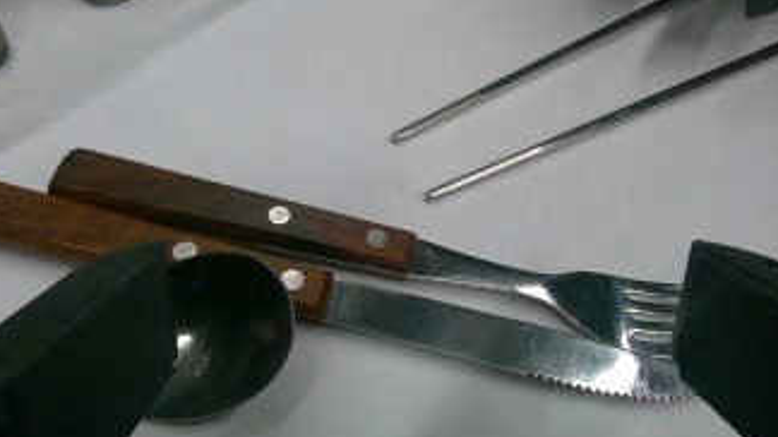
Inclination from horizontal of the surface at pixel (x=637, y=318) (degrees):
3
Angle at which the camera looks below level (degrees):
53
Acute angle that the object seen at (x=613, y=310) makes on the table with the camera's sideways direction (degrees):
7
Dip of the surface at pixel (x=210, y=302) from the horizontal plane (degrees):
27
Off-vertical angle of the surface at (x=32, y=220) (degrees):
81
